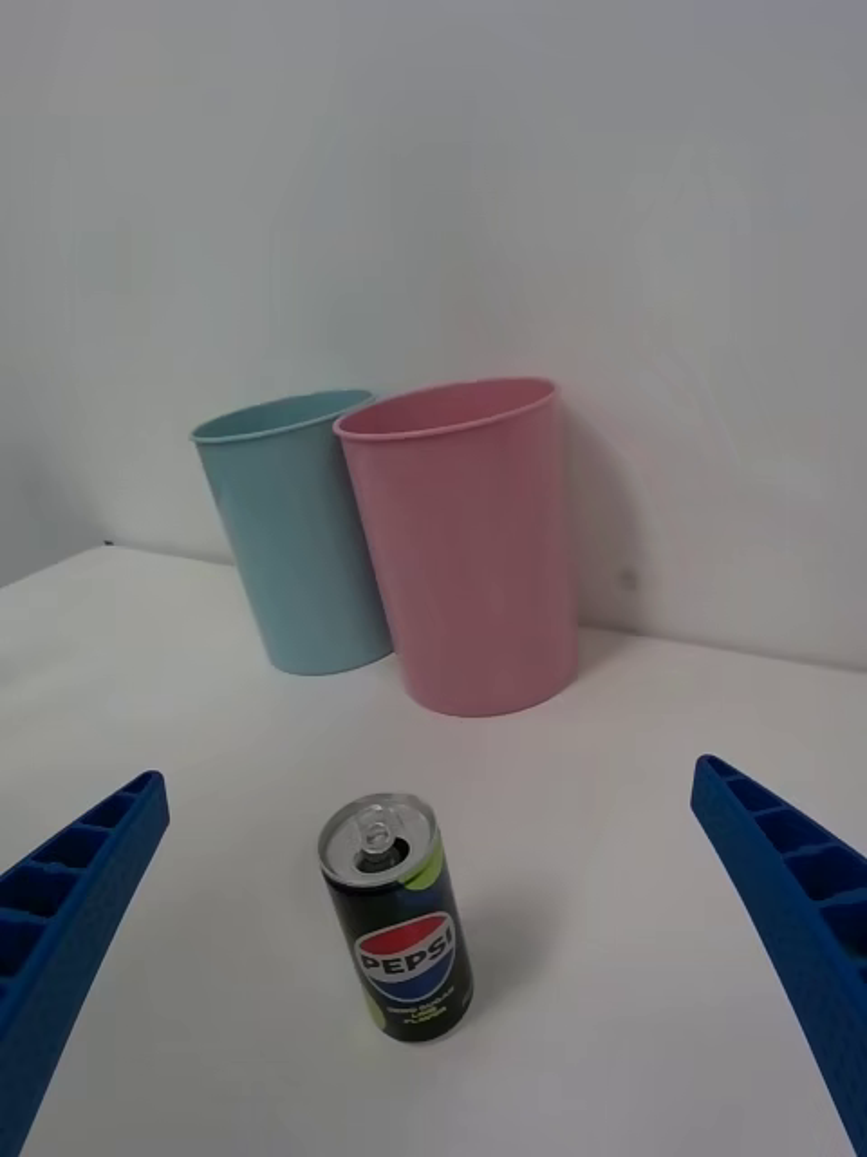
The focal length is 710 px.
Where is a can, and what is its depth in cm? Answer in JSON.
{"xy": [398, 921], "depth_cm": 28.7}
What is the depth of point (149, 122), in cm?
69.4
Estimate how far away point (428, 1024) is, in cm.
31.4
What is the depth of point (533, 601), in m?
0.506
